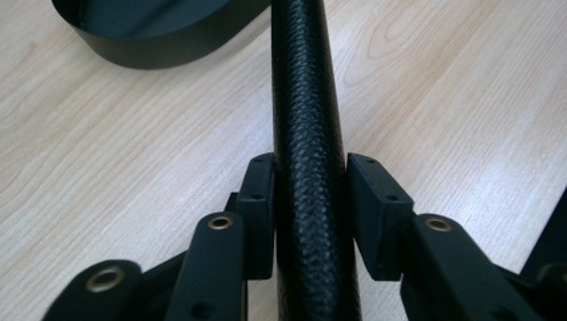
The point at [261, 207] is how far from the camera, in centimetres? 7.6 cm.
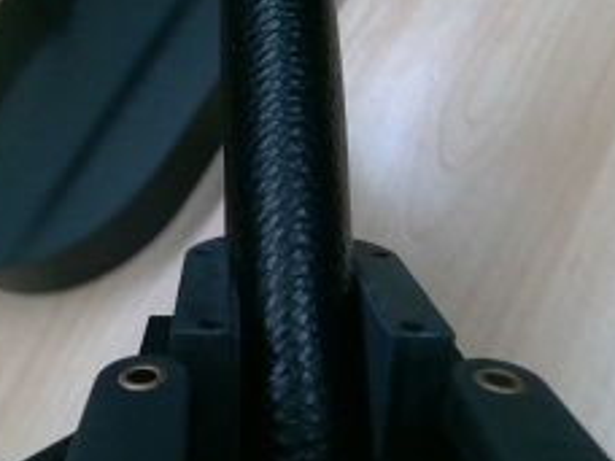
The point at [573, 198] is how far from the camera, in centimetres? 21.4 cm.
